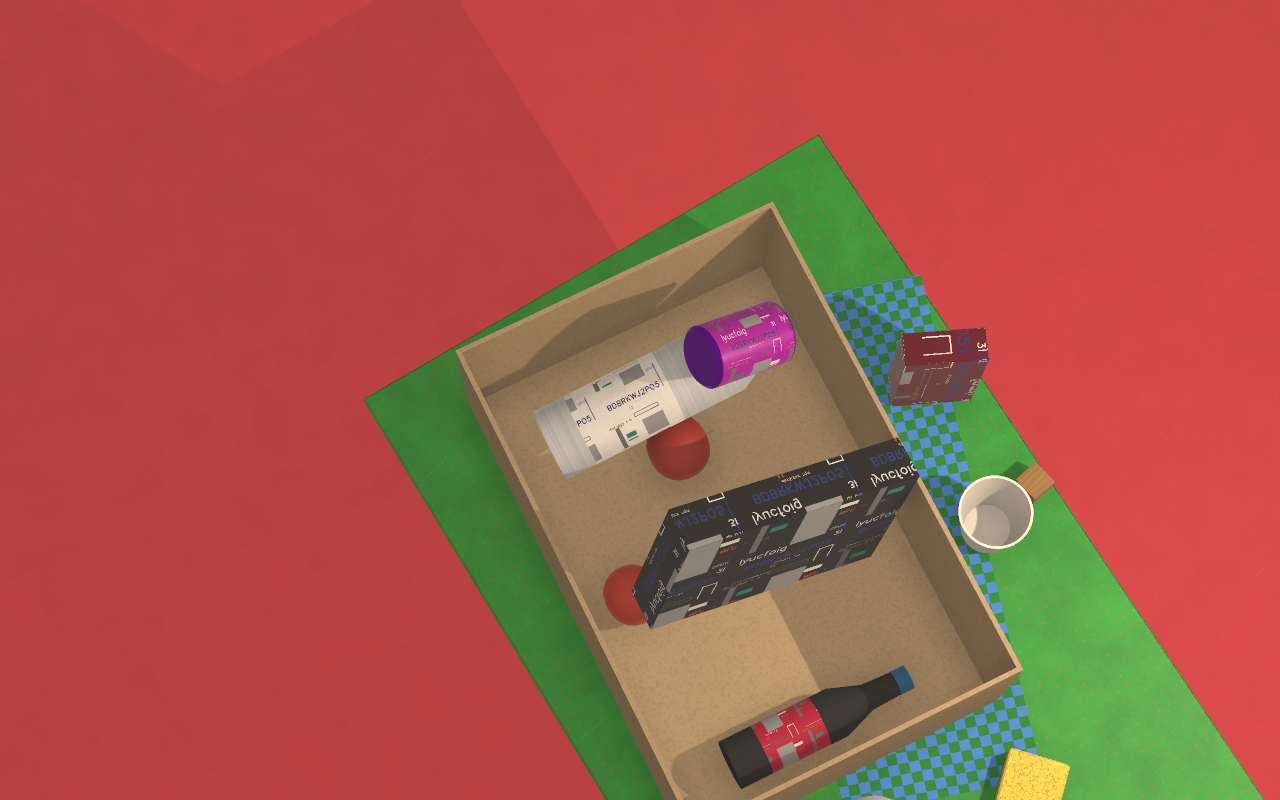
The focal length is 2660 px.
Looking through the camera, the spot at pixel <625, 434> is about 3.06 m away.
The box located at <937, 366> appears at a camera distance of 3.03 m.
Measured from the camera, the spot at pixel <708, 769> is 3.08 m away.
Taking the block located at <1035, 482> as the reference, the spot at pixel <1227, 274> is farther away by 0.78 m.
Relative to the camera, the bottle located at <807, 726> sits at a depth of 3.03 m.
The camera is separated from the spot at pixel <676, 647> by 3.12 m.
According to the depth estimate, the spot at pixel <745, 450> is 3.18 m from the camera.
